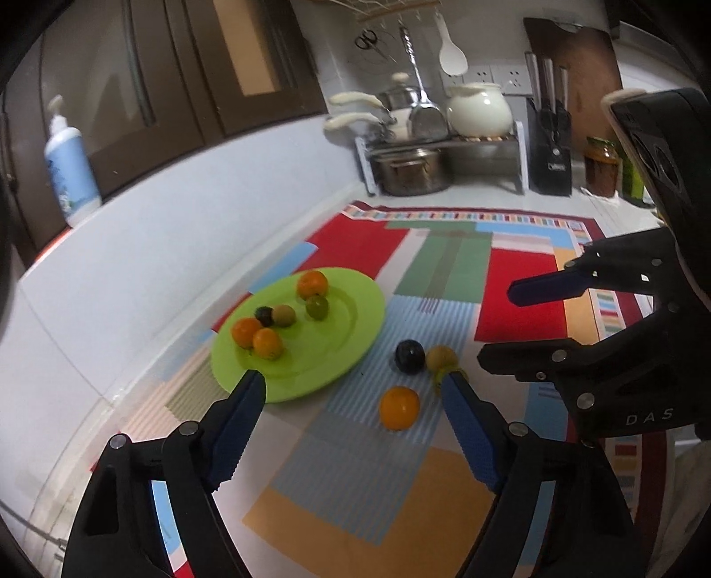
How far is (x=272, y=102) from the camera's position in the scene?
1.522 ft

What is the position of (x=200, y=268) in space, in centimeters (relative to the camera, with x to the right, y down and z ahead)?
(-22.1, -4.9, 35.1)

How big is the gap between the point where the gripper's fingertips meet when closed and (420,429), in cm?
10.4

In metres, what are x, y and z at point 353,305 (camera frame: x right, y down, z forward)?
(0.002, 0.004, 0.322)

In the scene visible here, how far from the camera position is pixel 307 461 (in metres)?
0.192

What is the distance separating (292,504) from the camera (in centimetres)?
16.3

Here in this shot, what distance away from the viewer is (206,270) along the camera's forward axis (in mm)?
363

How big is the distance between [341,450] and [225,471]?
148 millimetres

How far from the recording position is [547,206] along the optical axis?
1.410 feet

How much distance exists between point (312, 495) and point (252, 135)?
49.9 cm

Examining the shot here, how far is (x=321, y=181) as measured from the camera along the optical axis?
1.814 feet

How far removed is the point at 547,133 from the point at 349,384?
59.7 cm

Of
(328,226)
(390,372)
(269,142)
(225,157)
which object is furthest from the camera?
(328,226)

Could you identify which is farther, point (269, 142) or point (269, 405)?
point (269, 142)

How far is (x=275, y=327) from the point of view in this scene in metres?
0.337

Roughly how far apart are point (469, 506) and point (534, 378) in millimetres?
104

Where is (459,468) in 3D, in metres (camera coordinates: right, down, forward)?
(0.076, 0.118, 0.157)

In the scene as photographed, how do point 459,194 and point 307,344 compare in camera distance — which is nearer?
point 307,344

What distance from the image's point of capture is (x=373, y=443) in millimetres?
193

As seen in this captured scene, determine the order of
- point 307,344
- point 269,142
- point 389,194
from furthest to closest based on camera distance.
point 389,194 → point 269,142 → point 307,344

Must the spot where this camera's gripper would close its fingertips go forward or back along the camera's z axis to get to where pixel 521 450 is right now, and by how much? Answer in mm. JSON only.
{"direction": "back", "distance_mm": 72}

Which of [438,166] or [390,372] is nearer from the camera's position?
[390,372]

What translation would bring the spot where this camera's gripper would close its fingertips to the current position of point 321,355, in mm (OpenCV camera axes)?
(-31, 21, 150)

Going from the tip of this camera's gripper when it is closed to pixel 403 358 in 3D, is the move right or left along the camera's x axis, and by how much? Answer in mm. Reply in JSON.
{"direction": "right", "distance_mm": 44}

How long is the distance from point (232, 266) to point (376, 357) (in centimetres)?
27.6

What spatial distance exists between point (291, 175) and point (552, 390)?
0.522 meters

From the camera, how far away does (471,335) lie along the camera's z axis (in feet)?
0.821
